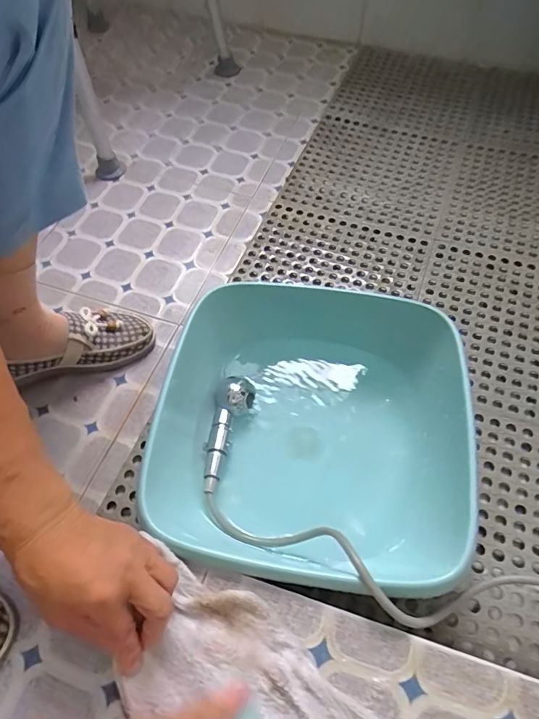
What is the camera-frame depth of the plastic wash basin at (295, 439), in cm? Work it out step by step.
Opposite edges: (143, 452), (476, 452)
True span parallel to the image plane ~ 38.8 cm
Span in the image = 476 - 143 = 333 px
Focal length ~ 460 px
Depth = focal length * true span / span in the image = 460 * 38.8 / 333 = 53.6 cm
